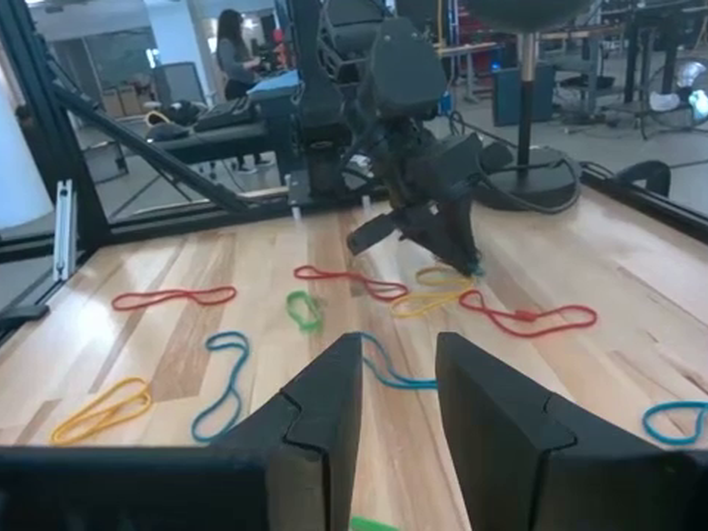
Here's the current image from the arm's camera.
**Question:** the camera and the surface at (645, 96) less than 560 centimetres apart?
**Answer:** yep

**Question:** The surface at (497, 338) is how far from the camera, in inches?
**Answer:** About 15.1 inches from the camera.

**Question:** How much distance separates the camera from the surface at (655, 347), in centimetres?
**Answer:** Maybe 34.7 centimetres.

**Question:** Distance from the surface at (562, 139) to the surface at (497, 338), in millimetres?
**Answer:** 4078 millimetres

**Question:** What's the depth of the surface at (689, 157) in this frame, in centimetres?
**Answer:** Estimated at 320.4 centimetres.

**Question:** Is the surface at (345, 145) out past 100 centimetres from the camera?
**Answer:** nope

